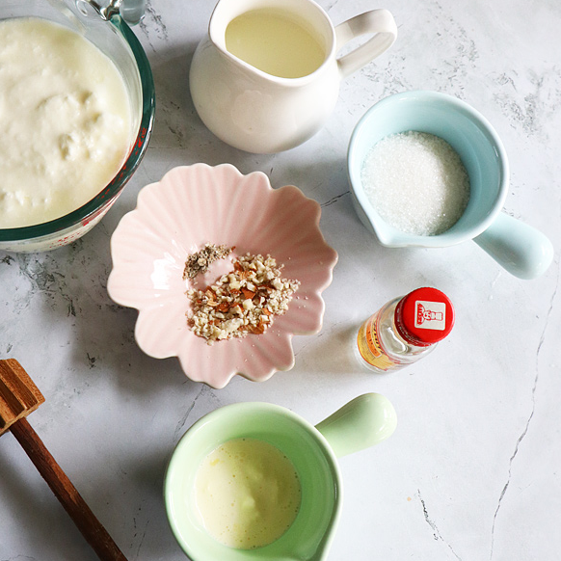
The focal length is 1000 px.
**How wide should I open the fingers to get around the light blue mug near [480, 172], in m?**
0.075 meters.

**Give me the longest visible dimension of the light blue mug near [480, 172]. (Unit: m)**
0.114 meters.

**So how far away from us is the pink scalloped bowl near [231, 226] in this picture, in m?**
0.493 meters.

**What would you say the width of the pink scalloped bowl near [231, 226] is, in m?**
0.105 meters.

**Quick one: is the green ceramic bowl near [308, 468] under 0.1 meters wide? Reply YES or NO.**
YES.

